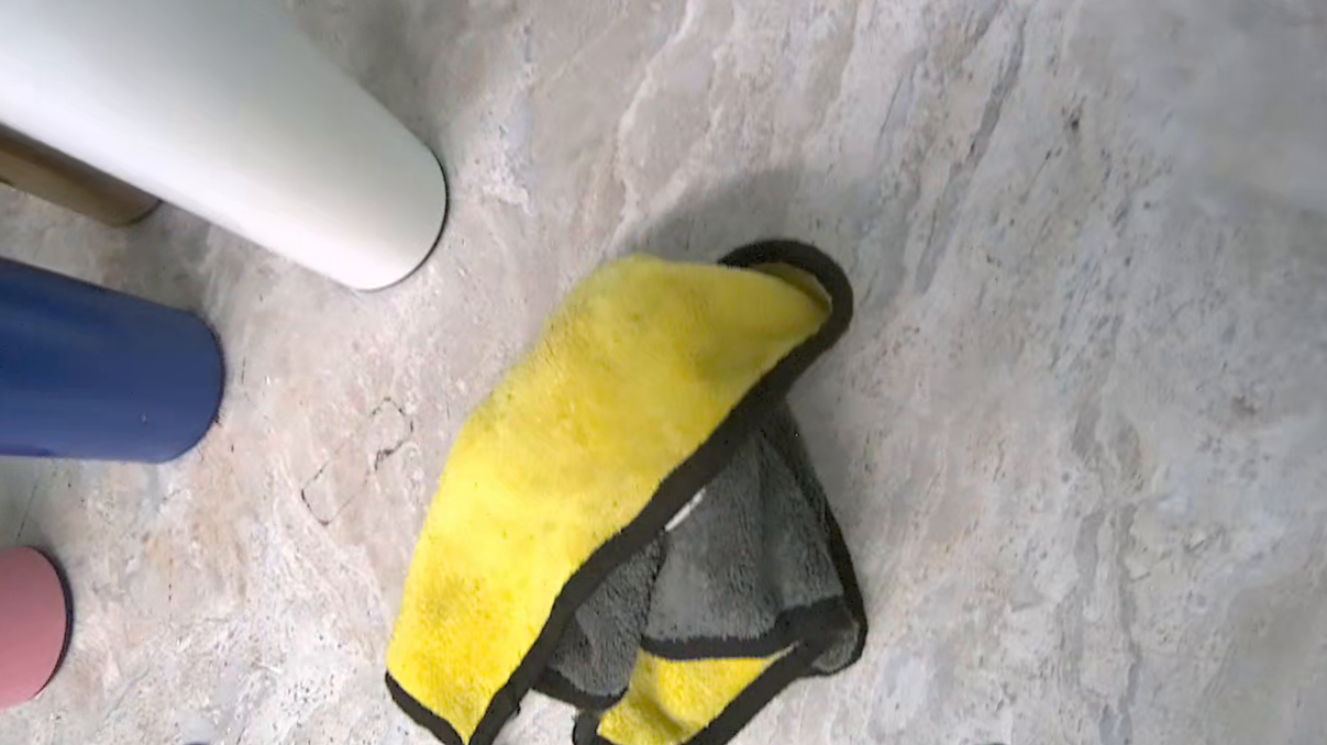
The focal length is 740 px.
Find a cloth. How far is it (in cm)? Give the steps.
Position in the image: (568, 451)
Endpoints: (538, 339), (742, 730)
Size in the image = sqrt((742 - 538)^2 + (730 - 339)^2) = 441 px
Real size: about 13.0 cm
Distance from the camera = focal length * real size / size in the image = 740 * 13.0 / 441 = 21.8 cm
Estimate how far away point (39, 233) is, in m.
0.368
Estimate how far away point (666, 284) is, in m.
0.209
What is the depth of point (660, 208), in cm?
27.9
